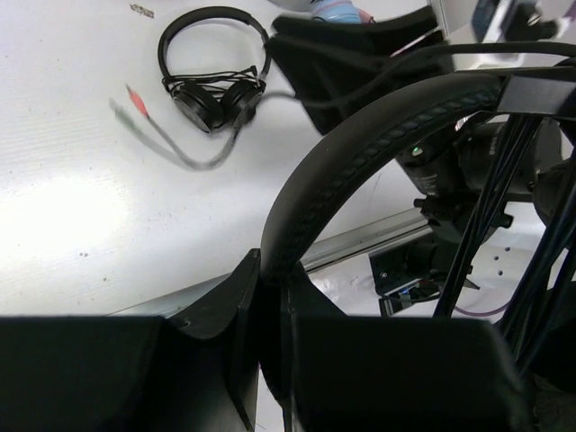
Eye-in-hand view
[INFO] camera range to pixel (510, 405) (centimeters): 3.1
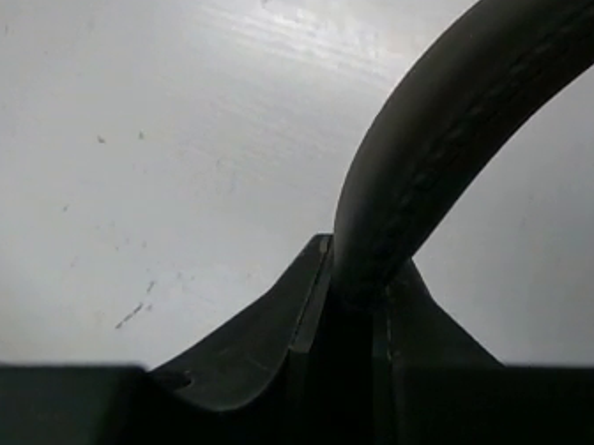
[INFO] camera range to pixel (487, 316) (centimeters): 37.8
